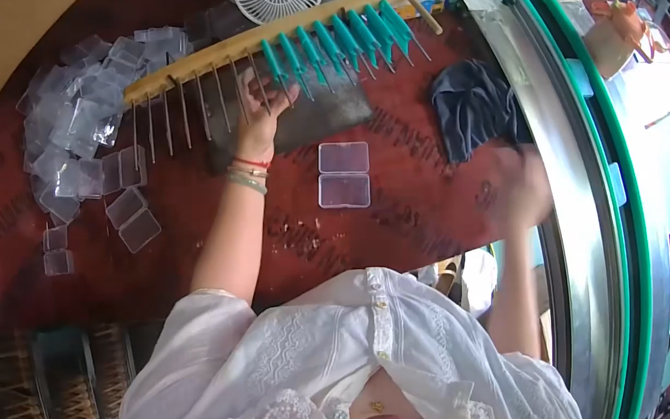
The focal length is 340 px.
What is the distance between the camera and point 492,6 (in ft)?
1.800

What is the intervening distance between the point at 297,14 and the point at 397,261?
41.0 cm

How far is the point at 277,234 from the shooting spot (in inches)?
21.57

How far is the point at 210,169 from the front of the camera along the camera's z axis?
562 mm

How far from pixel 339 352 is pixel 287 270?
0.285 m

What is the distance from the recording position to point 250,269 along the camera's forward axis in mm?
443

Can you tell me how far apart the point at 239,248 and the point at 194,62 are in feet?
0.907

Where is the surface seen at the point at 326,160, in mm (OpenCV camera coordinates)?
(-14, -79, 548)

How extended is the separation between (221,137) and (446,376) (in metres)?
0.504

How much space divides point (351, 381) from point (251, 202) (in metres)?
0.270

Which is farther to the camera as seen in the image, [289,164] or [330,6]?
[289,164]

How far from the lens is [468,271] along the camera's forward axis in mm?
1282

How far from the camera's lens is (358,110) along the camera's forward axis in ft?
1.859

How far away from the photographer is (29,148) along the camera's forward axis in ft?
1.504

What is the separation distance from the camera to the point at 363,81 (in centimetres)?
57.7

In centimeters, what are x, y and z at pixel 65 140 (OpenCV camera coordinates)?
(-53.0, -13.3, 50.4)

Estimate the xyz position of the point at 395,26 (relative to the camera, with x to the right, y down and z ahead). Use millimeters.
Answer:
(101, -256, 432)

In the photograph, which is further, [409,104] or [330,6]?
[409,104]

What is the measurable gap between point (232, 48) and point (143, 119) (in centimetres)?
29.2

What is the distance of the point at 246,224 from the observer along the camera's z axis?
1.409 ft
